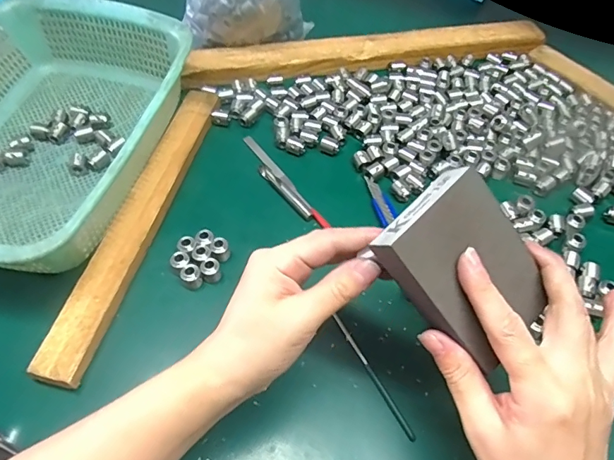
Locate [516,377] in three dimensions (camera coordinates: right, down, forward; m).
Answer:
(0.105, 0.074, 0.229)

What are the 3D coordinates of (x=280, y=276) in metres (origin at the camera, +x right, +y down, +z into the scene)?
(-0.015, 0.026, 0.255)

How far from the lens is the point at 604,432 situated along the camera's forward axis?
0.774 feet

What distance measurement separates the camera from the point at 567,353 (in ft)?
0.782

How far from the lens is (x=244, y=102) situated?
504 mm

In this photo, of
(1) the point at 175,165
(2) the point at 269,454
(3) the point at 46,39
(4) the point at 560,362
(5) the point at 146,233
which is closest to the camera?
(4) the point at 560,362

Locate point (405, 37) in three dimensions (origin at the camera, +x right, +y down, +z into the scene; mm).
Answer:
(121, -235, 559)

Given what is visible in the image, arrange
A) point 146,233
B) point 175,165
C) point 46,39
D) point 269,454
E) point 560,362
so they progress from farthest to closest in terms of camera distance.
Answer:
point 46,39 → point 175,165 → point 146,233 → point 269,454 → point 560,362

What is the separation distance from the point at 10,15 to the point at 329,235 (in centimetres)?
44.4

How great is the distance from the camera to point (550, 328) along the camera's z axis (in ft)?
0.814

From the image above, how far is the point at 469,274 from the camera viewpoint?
0.239m

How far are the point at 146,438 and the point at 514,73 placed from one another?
21.13 inches

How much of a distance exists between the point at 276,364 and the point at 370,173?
0.249 m

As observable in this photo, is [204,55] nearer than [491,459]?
No

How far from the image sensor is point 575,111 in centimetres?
50.4

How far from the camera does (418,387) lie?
346mm

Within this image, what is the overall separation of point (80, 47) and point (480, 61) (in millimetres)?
465

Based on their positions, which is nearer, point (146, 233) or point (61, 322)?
point (61, 322)

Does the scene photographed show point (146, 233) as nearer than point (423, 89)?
Yes

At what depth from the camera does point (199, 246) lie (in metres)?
0.393

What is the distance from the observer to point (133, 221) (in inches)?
15.85

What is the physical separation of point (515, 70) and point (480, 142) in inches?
5.51
